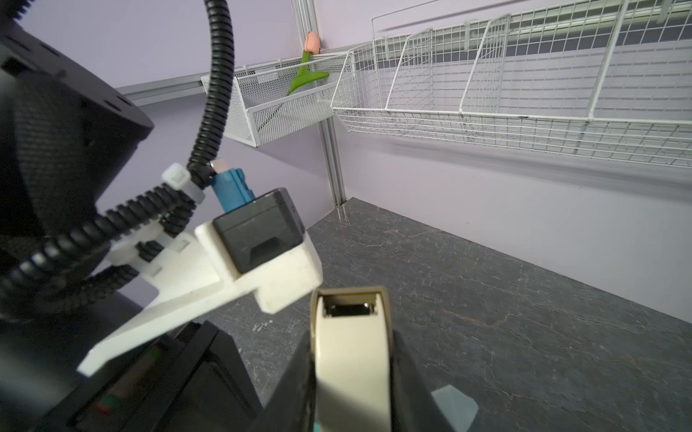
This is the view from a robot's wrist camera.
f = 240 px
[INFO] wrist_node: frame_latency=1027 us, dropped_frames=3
> Of the point at (399, 397) and the point at (321, 47), which one is farther from the camera? Answer in a sentence.
When the point at (321, 47) and the point at (399, 397) are compared by camera distance, the farther is the point at (321, 47).
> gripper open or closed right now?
Closed around an object
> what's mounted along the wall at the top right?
It's a white wire basket shelf.
> is the spot seen at (351, 355) behind the point at (238, 221) depth-wise
No.
> How far is the point at (199, 62) beyond the point at (77, 388) as seen from the camera? A rough figure will do. Answer in a sentence.
Depth-wise, the point at (199, 62) exceeds the point at (77, 388) by 37 cm.
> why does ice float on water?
Ice is less dense than liquid water because its molecules are spaced further apart in the crystal.
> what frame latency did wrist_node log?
The logged frame latency was 1027 us.
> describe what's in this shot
A robot arm with ribbed black cabling and a white bracket is on the left, a cream-coloured object with a tan rim is at the bottom centre, and behind are a dark marbled surface and pale walls with white wire baskets, one with a pink artificial-looking tulip in it.
